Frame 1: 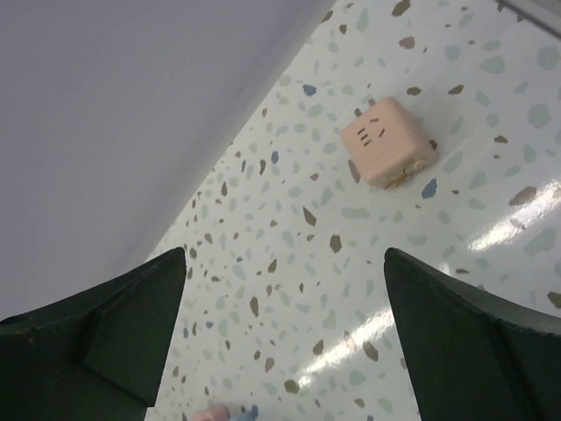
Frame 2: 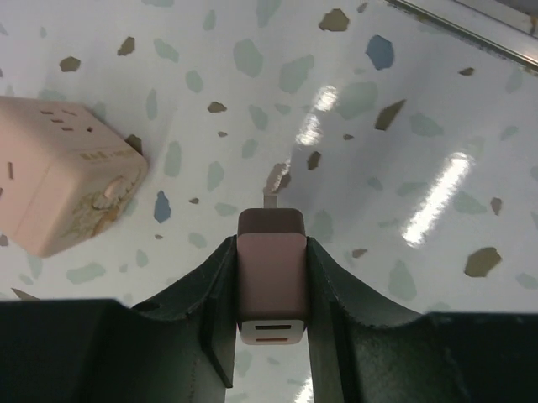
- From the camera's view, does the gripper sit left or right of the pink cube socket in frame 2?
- Right
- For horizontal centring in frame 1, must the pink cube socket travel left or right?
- Left
